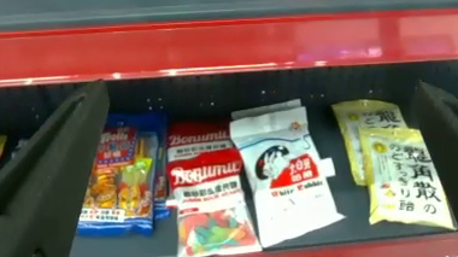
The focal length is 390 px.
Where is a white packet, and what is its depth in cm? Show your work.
Position in the image: (297, 210)
Edges: (262, 115), (303, 233)
Apparent span = √((303 − 262)² + (233 − 115)²) = 125 px
True span ≈ 21.2 cm
Distance from the camera = focal length × true span ÷ apparent span = 390 × 21.2 ÷ 125 = 66.1 cm
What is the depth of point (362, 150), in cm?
70.7
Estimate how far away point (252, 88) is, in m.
0.755
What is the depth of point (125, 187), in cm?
64.2
